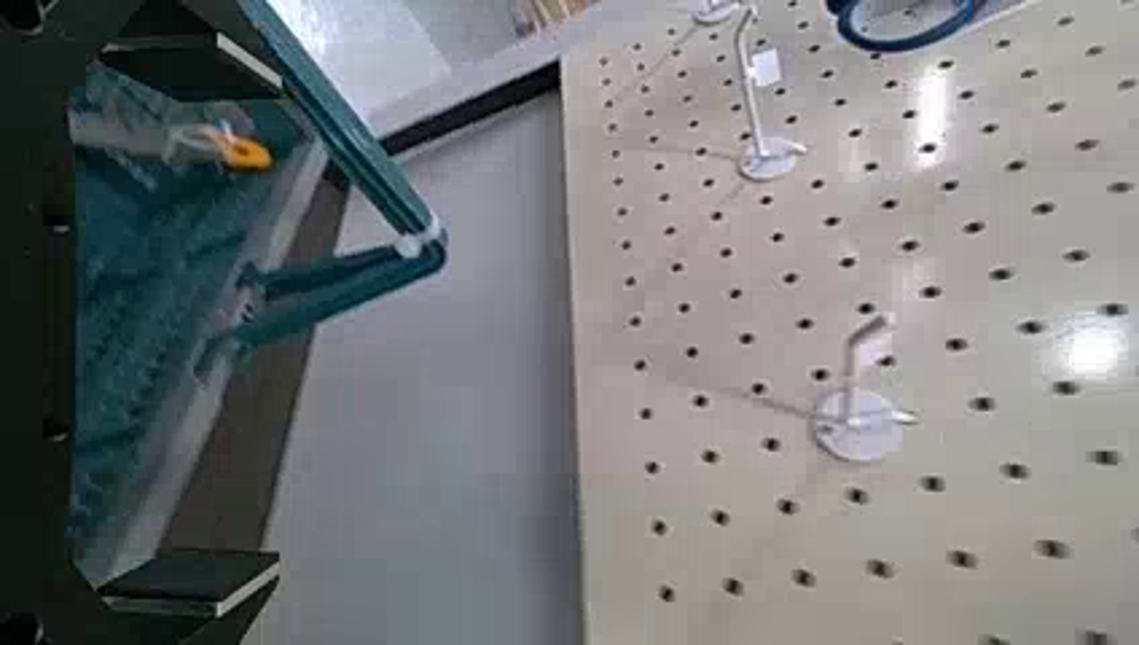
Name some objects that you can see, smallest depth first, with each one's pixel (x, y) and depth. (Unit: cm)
1. white pegboard hook: [852, 423], 25.5 cm
2. beige pegboard: [979, 186], 28.6 cm

